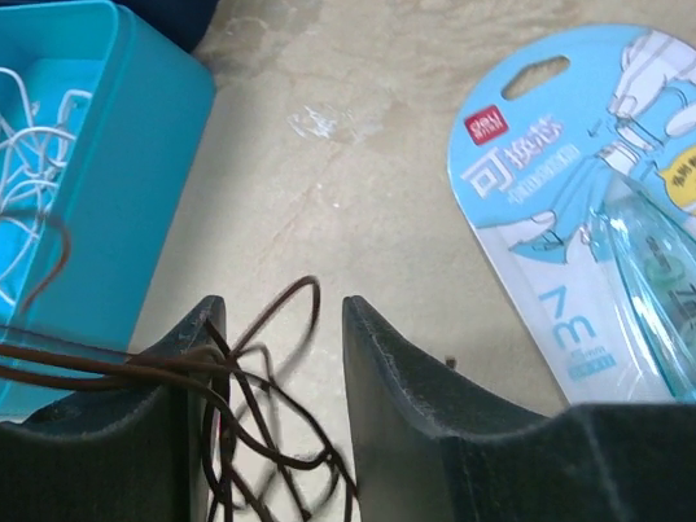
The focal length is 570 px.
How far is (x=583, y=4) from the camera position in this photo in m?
0.20

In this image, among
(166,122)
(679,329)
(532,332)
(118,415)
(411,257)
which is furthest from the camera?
(166,122)

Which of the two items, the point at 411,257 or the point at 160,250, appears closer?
the point at 411,257

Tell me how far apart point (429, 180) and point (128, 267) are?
0.14 metres

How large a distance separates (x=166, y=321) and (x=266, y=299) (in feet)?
0.18

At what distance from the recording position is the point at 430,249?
19.9 centimetres

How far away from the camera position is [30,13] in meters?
0.26

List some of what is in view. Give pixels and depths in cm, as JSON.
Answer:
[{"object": "blue correction-tape pack", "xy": [637, 216], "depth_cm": 15.6}]

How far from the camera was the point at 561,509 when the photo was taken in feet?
0.13

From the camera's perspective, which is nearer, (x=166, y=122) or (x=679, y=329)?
(x=679, y=329)

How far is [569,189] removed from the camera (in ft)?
0.59

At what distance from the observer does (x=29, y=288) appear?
0.20m

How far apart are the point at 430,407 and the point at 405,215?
0.435ft

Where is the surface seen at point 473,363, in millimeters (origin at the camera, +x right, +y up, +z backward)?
(39, -32, -184)

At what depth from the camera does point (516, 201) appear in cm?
18.7

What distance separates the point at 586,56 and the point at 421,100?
2.20 inches

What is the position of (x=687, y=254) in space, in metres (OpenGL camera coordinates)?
(0.083, 0.002, -0.148)

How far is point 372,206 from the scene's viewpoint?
0.698 ft
